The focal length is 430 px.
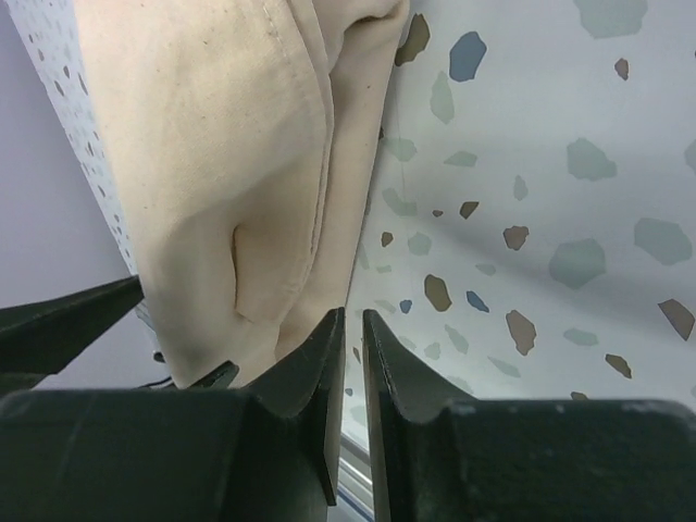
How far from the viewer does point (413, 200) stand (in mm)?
180

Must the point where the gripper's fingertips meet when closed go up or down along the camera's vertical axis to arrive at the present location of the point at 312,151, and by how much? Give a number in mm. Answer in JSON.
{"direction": "up", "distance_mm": 56}

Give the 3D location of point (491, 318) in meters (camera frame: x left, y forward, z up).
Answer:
(-0.056, 0.179, -0.021)

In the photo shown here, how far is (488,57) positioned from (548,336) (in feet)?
0.34

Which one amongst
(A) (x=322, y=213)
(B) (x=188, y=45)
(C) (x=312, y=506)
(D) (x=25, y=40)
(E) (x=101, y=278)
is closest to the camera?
(C) (x=312, y=506)

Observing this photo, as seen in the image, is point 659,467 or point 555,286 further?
point 555,286

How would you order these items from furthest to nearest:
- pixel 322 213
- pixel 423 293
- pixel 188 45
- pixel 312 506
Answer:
pixel 423 293
pixel 322 213
pixel 188 45
pixel 312 506

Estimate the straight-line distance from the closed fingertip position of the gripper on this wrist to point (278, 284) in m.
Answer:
0.05

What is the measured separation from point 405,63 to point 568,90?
59mm

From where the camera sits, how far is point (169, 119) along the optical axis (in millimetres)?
119

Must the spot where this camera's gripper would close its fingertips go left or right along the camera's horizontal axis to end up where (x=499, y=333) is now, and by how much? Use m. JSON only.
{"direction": "right", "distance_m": 0.061}

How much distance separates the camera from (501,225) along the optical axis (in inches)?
6.12

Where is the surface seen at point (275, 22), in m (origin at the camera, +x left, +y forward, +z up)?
(0.020, 0.103, 0.060)

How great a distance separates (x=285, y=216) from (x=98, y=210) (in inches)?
24.13

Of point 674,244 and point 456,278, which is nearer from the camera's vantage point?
point 674,244

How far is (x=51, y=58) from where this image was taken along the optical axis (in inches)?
17.84

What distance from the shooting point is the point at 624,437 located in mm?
32

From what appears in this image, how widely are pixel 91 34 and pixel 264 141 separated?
0.255 feet

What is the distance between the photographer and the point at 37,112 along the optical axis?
565 millimetres

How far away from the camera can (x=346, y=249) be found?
0.21 metres

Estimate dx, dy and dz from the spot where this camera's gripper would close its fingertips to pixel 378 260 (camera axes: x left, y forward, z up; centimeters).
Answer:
(-1.3, 6.5, 2.2)

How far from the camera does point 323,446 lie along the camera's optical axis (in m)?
0.09

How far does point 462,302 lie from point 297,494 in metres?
0.14

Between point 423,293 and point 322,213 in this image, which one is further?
point 423,293

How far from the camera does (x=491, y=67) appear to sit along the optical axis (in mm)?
132

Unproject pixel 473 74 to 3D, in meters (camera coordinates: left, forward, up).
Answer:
(-0.038, 0.137, 0.062)

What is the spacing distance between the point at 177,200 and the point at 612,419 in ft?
0.41
